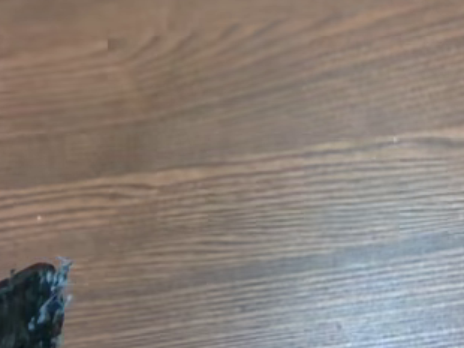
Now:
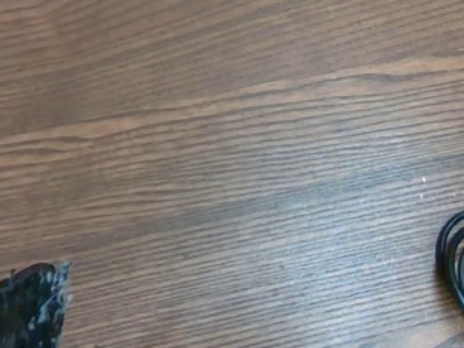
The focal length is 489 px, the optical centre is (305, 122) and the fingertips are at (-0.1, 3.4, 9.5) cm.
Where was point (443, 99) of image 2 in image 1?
out of view
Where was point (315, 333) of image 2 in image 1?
out of view
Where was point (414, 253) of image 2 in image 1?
out of view
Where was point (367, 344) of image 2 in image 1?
out of view
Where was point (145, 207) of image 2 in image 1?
[206, 257]
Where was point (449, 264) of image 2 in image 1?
out of view
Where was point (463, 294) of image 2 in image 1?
out of view
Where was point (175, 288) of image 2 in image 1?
[231, 341]
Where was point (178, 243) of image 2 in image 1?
[236, 295]
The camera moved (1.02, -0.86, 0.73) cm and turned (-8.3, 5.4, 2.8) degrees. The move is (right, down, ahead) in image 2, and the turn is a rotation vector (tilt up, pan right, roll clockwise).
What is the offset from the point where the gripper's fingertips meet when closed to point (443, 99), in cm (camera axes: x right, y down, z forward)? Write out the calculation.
Match in image 1: out of view, so can't triangulate
Depth ≈ 32.1 cm
Right of the camera = (x − centre x) × depth / focal length = (443 − 305) × 32.1 / 489 = 9.1 cm
Down from the camera = (y − centre y) × depth / focal length = (99 − 122) × 32.1 / 489 = -1.5 cm
From the fingertips = (right, down, depth) − fingertips = (9.1, -1.5, 32.1) − (-0.1, 3.4, 9.5) = (9.2, -4.9, 22.6) cm
Between the fingers? no
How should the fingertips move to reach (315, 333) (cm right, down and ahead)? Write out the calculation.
Match in image 1: out of view, so can't triangulate
Depth ≈ 25.7 cm
Right of the camera = (x − centre x) × depth / focal length = (315 − 305) × 25.7 / 489 = 0.5 cm
Down from the camera = (y − centre y) × depth / focal length = (333 − 122) × 25.7 / 489 = 11.1 cm
From the fingertips = (right, down, depth) − fingertips = (0.5, 11.1, 25.7) − (-0.1, 3.4, 9.5) = (0.6, 7.7, 16.2) cm
Between the fingers? no
